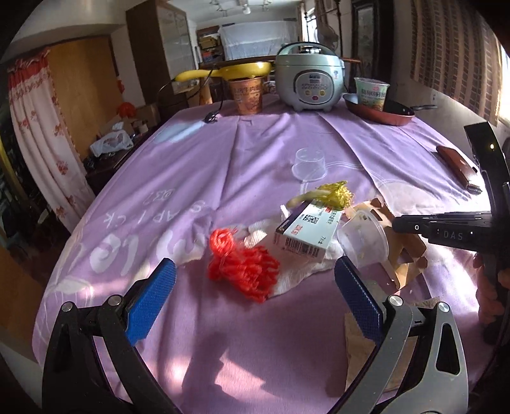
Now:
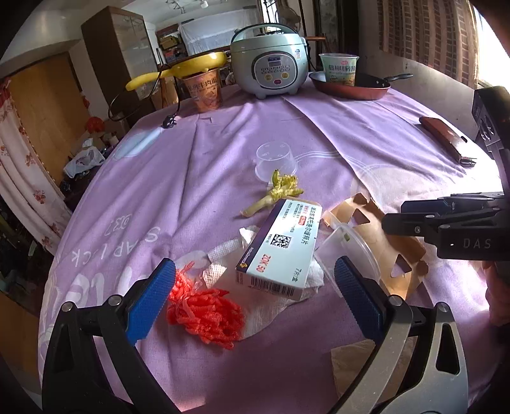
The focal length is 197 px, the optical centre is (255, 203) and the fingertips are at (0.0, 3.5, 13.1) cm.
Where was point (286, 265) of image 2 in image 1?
[314, 233]
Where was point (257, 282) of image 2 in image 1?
[291, 242]
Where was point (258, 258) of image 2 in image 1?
[293, 226]
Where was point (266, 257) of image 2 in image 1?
[299, 227]
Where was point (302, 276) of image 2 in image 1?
[326, 242]
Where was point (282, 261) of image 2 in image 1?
[311, 230]
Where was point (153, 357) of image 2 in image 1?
[182, 310]
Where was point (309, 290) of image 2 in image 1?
[330, 261]
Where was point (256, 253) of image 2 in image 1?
[291, 223]
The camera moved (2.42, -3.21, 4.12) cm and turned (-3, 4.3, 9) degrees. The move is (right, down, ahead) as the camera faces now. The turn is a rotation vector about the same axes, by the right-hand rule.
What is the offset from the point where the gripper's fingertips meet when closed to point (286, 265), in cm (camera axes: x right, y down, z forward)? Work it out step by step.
Same point in image 1: (314, 233)
Lens distortion: small
With the camera's turn undone = (314, 233) rotated by (3, -4.3, -9) degrees = (301, 214)
Shift in y = 214 - 265 = -51 px
Pixels from centre = 214 - 203 = 11 px
Depth = (focal length * move down - pixels from centre * move ahead) / shift = (197 * (-3.21) - 11 * 4.12) / (-51) = (-632.37 - 45.32) / (-51) = -677.69 / (-51) = 13.3 cm
Right of the camera ≈ 2.2 cm
Down from the camera ≈ 4.4 cm
From the fingertips = (right, down, depth) - fingertips = (2.2, 4.4, 13.3) - (0.0, 3.5, 13.1) = (2.2, 0.9, 0.2) cm
Is that point where the fingertips would close? maybe
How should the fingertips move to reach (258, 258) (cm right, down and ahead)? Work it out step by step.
Same point in image 1: (293, 226)
Lens distortion: small
With the camera's turn undone = (293, 226) rotated by (3, -4.3, -9) degrees = (280, 210)
Shift in y = 210 - 258 = -48 px
Pixels from centre = 210 - 203 = 7 px
Depth = (focal length * move down - pixels from centre * move ahead) / shift = (197 * (-3.21) - 7 * 4.12) / (-48) = (-632.37 - 28.84) / (-48) = -661.21 / (-48) = 13.8 cm
Right of the camera = (x - centre x) * depth / focal length = (258 - 255) * 13.8 / 197 = 0.2 cm
Down from the camera = (y - centre y) * depth / focal length = (258 - 203) * 13.8 / 197 = 3.9 cm
From the fingertips = (right, down, depth) - fingertips = (0.2, 3.9, 13.8) - (0.0, 3.5, 13.1) = (0.2, 0.4, 0.7) cm
Is that point where the fingertips would close? maybe
